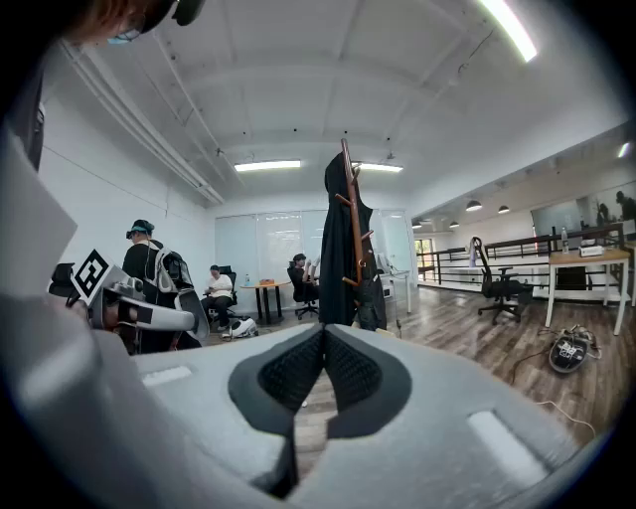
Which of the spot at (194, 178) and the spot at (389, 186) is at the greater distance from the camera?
The spot at (389, 186).
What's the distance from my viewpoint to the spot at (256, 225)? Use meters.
3.53 m.
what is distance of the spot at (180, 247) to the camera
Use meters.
2.36 m.
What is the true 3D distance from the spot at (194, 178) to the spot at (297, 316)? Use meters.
3.50 m.
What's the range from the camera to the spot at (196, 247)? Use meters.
2.86 m.
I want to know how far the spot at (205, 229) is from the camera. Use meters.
3.29 m.
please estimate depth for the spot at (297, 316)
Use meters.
2.96 m.
